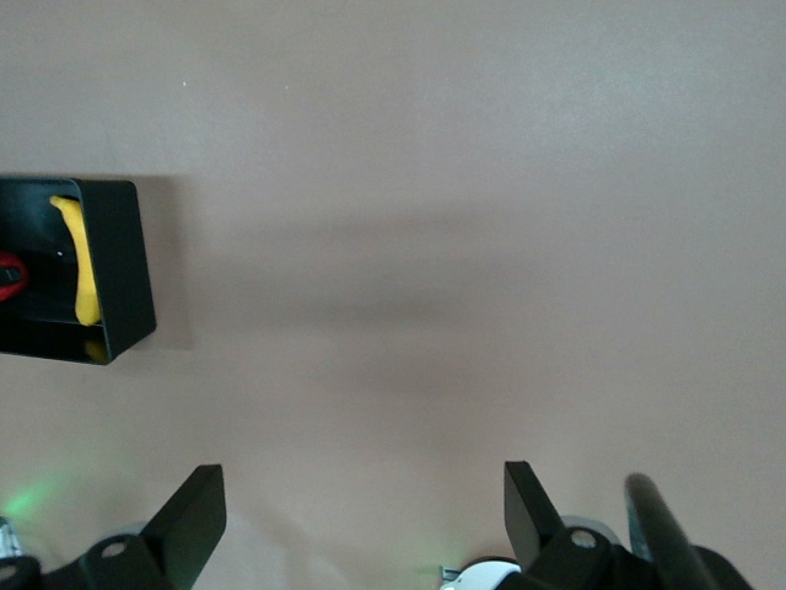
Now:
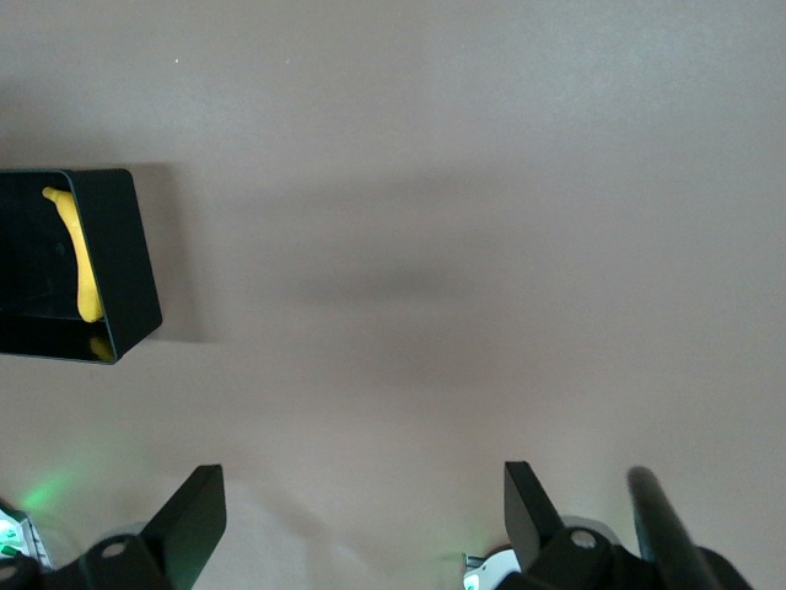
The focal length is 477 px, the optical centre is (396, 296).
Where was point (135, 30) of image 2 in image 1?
[147, 54]
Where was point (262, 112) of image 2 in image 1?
[260, 132]
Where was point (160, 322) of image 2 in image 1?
[153, 328]
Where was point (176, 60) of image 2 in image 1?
[183, 83]
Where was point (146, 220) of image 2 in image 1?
[146, 230]
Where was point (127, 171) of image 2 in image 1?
[131, 183]
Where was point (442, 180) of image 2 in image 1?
[426, 200]
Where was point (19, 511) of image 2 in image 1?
[1, 517]
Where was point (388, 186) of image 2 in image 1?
[375, 204]
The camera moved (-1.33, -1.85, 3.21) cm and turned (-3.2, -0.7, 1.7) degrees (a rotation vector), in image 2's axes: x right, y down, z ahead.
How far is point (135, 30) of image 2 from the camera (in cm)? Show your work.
Match in image 1: (147, 54)
Lens distortion: small
Without the rotation = (147, 54) rotated by (3.2, 0.7, -1.7) degrees = (139, 29)
Parallax in x = 139 - 135 = 4 px, too small to triangulate
Depth by eye: about 54.1 cm
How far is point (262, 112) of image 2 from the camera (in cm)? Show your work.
Match in image 1: (260, 132)
Lens distortion: small
Without the rotation = (260, 132) rotated by (3.2, 0.7, -1.7) degrees = (258, 106)
Parallax in y = 106 - 112 = -6 px, too small to triangulate
Depth by eye: about 54.1 cm
